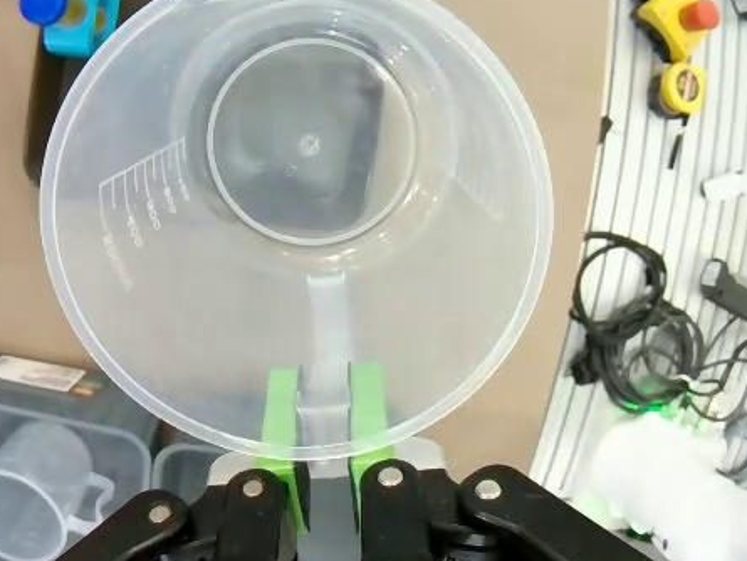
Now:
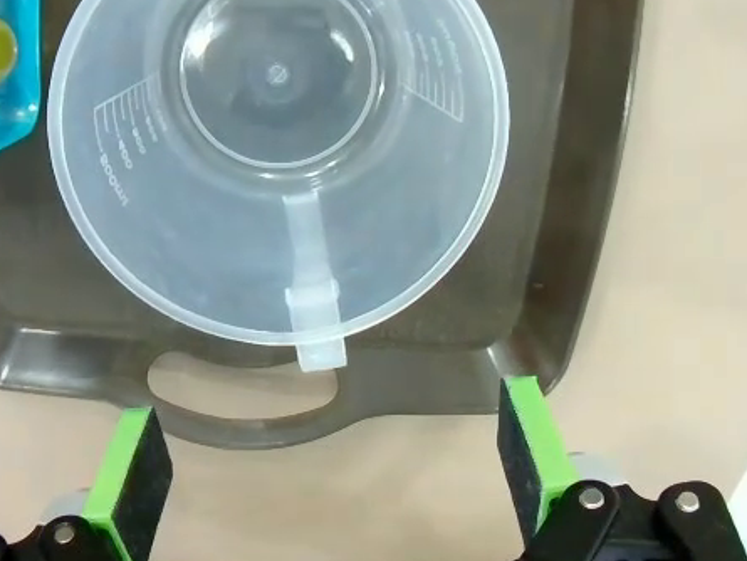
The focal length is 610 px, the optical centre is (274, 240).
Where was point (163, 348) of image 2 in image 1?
hidden
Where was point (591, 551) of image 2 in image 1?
on the gripper
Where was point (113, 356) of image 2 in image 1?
hidden
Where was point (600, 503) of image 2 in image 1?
on the gripper
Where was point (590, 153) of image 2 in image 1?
hidden
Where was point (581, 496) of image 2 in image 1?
on the gripper
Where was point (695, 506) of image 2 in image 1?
on the gripper
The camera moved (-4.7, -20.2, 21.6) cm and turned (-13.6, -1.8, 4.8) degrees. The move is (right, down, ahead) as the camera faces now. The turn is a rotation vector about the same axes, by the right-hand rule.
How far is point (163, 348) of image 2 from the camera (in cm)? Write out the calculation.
Same point in image 1: hidden, so can't triangulate
Depth ≈ 27.1 cm
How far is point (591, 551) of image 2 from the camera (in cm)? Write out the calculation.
Same point in image 1: it moves with the camera, so can't triangulate
Depth ≈ 7.7 cm
